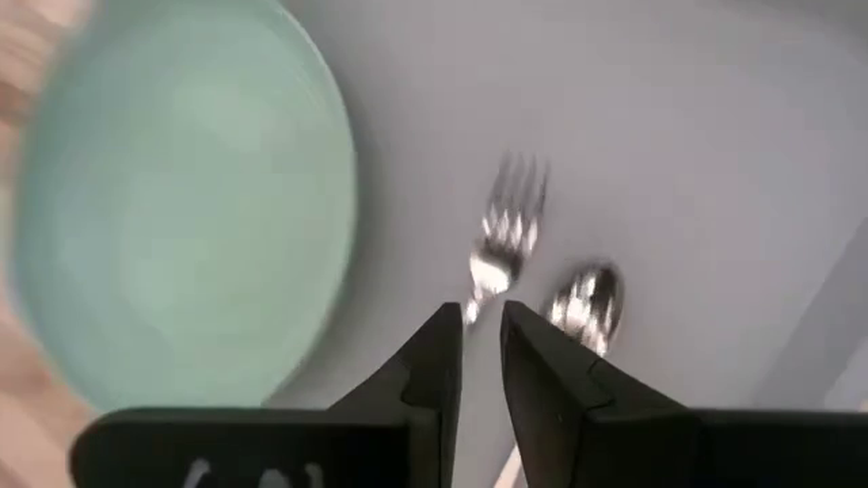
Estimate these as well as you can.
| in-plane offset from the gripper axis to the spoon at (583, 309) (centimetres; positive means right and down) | [5.4, 4.0] |
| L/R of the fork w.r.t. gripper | right |
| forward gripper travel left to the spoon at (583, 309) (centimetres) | 8.1 |
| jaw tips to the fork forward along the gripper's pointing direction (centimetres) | 10.2 |
